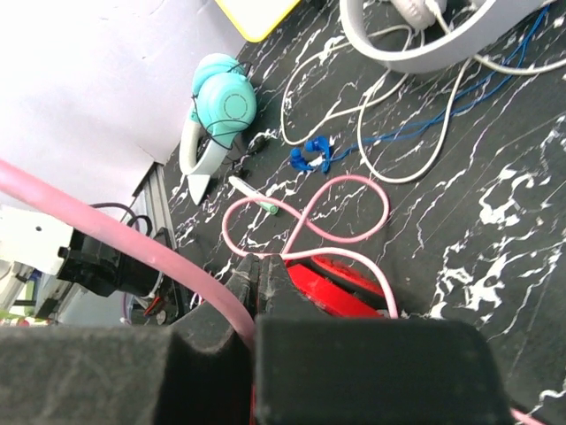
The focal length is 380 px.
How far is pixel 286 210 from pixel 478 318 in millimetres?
228

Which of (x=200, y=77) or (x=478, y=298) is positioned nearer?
(x=478, y=298)

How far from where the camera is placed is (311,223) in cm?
37.9

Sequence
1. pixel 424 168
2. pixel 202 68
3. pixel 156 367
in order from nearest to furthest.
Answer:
1. pixel 156 367
2. pixel 424 168
3. pixel 202 68

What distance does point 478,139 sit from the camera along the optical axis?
282 mm

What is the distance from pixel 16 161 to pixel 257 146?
50.9 cm

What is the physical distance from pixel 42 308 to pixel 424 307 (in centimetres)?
104.6

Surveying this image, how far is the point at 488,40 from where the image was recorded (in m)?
0.288

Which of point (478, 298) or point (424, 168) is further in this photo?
point (424, 168)

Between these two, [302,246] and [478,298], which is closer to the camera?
[478,298]

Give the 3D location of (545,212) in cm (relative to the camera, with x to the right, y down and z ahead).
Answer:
(15.9, 0.0, 23.1)

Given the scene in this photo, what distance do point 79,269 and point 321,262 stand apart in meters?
0.364

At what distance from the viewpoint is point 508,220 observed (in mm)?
245

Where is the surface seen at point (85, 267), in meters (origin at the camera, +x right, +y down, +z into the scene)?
(-0.250, 0.070, 0.482)

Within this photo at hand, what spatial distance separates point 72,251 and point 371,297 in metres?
0.392

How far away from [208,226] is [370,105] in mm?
278

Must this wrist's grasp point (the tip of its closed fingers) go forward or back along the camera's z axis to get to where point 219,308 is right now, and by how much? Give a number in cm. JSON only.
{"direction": "back", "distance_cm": 6.2}

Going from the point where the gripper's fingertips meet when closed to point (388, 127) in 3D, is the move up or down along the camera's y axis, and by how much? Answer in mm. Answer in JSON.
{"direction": "up", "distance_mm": 97}

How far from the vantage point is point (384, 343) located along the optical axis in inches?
1.29

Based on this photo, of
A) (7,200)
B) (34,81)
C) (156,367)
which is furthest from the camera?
(7,200)

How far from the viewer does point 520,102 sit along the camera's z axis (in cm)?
26.9

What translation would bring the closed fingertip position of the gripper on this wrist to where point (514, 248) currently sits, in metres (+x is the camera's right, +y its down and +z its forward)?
(0.152, 0.003, 0.087)

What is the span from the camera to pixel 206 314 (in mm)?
85

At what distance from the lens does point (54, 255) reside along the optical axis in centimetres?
46.2

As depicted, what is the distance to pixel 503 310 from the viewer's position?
0.227 meters

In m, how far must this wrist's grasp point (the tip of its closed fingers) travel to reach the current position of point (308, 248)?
0.226

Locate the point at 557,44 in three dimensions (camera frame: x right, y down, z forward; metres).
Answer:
(0.191, -0.116, 0.265)
